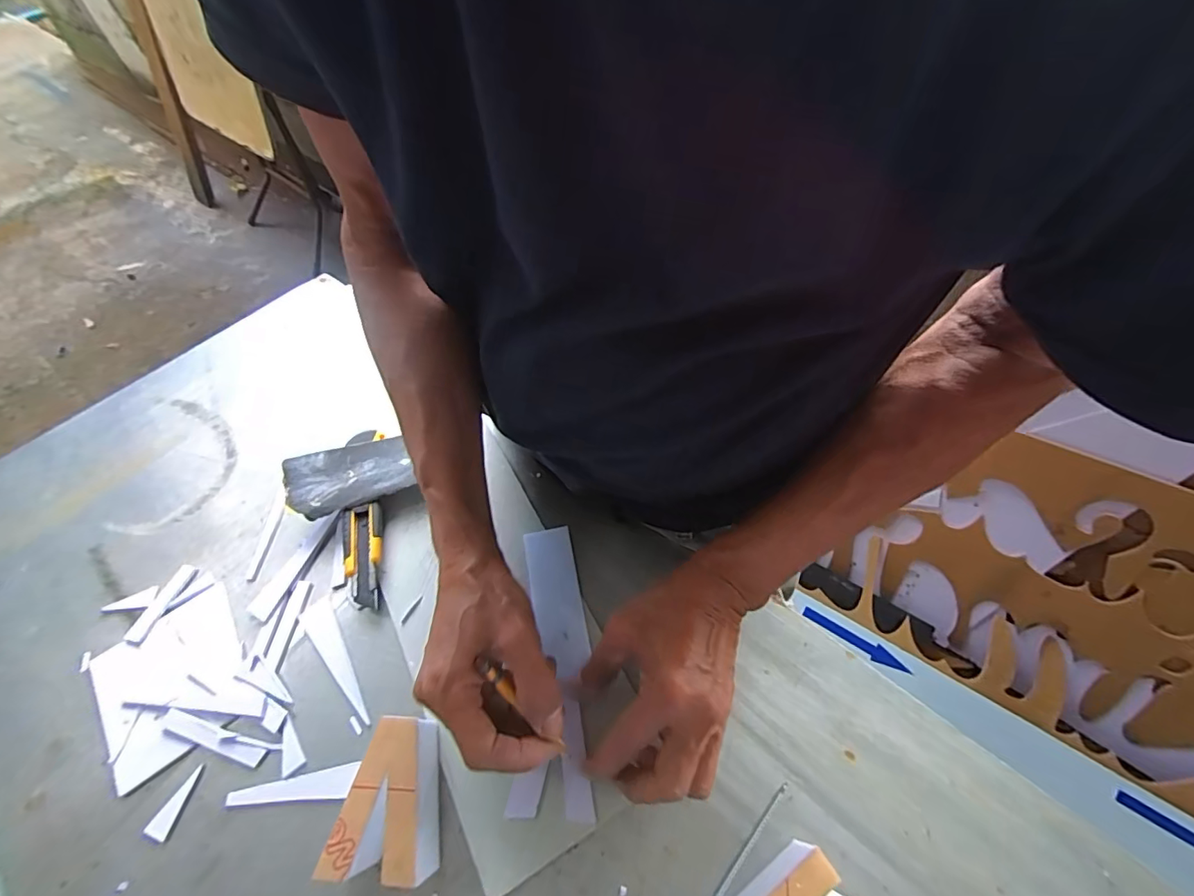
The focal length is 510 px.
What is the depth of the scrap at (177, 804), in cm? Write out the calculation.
Edge pixels: (201, 764), (156, 843)
True span ≈ 6.1 cm
Span in the image = √((201 - 156)² + (843 - 764)²) = 91 px
Depth = focal length × true span / span in the image = 510 × 6.1 / 91 = 34.2 cm
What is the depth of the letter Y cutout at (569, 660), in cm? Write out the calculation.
Edge pixels: (567, 527), (567, 820)
True span ≈ 21.9 cm
Span in the image = 820 - 527 = 293 px
Depth = focal length × true span / span in the image = 510 × 21.9 / 293 = 38.1 cm
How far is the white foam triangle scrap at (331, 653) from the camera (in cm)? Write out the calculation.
Edge pixels: (312, 604), (366, 726)
True span ≈ 10.2 cm
Span in the image = √((366 - 312)² + (726 - 604)²) = 133 px
Depth = focal length × true span / span in the image = 510 × 10.2 / 133 = 39.1 cm
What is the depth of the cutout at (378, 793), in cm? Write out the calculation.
Edge pixels: (384, 716), (385, 886)
True span ≈ 10.8 cm
Span in the image = √((385 - 384)² + (886 - 716)²) = 170 px
Depth = focal length × true span / span in the image = 510 × 10.8 / 170 = 32.4 cm
